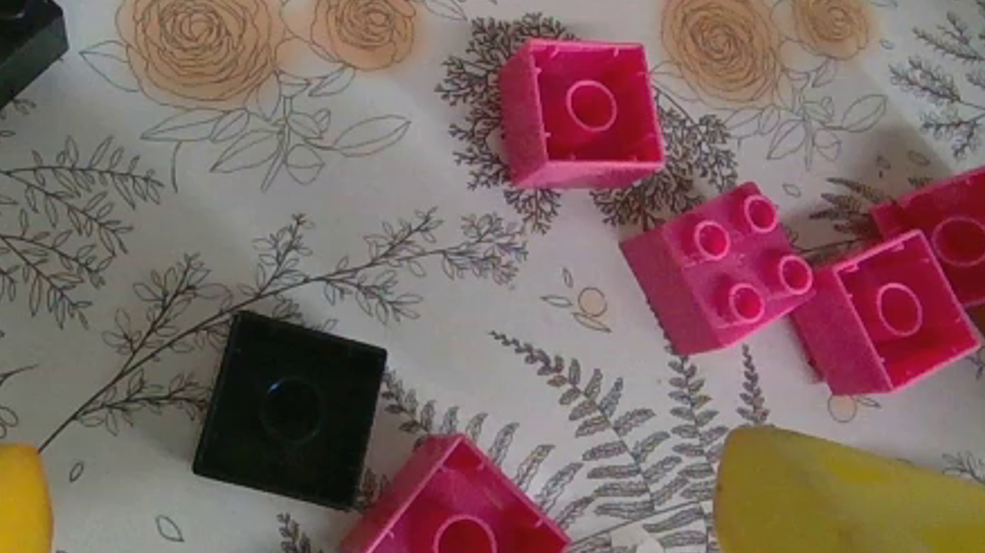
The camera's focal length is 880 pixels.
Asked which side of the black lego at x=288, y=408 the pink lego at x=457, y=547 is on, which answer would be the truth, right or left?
Right
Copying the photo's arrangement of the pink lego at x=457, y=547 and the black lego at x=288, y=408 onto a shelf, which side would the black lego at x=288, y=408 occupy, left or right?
Left
